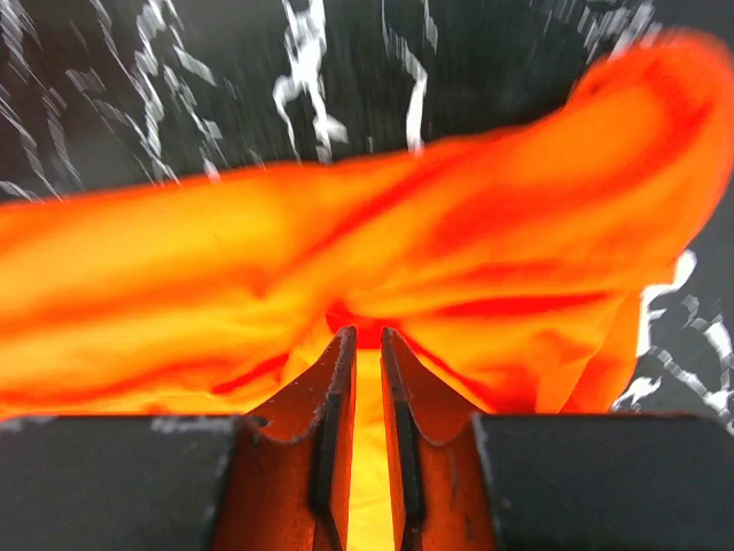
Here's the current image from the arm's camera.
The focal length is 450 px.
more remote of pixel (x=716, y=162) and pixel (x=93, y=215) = Pixel (x=93, y=215).
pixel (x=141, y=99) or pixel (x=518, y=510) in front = Pixel (x=518, y=510).
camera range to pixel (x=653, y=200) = 16.7 centimeters.
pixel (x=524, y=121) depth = 17.7 centimeters.
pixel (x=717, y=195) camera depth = 16.7 centimeters.
